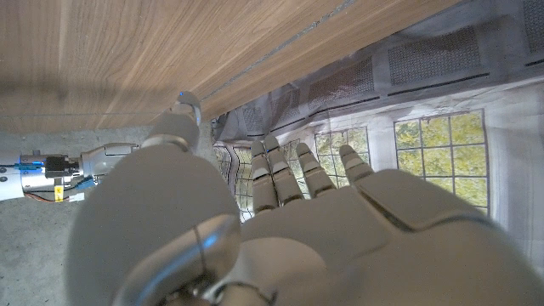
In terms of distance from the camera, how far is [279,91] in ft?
2.490

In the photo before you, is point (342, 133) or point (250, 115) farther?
point (250, 115)

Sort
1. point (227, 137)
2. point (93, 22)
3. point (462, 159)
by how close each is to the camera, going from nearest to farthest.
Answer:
point (93, 22), point (462, 159), point (227, 137)

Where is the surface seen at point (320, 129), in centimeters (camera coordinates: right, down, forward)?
(17.3, -8.5, 62.4)

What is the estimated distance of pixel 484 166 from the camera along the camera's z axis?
0.421 m

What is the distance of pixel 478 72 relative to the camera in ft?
1.368

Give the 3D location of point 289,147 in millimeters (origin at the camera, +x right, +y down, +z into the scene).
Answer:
(82, -36, 715)

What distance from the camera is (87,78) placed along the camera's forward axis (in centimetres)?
44.1

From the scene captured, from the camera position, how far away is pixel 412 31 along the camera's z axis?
0.480 meters

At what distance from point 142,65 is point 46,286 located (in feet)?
2.519

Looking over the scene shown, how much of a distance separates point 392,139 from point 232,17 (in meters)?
0.474

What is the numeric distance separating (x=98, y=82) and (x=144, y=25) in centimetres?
27.2

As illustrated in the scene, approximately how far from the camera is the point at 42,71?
1.250 feet

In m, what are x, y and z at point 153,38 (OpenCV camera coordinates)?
(-0.212, -0.203, 0.351)

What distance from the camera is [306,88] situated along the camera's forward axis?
2.171 feet

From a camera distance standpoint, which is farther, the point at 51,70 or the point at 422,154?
the point at 422,154

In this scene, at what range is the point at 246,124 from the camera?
35.69 inches

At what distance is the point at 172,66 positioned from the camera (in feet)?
1.550

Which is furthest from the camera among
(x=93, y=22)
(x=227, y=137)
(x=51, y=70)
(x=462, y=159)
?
(x=227, y=137)

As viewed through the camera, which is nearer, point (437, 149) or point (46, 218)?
point (437, 149)

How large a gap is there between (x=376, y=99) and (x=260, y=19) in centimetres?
36.4

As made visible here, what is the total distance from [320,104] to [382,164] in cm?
25.0

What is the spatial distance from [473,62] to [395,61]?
148mm
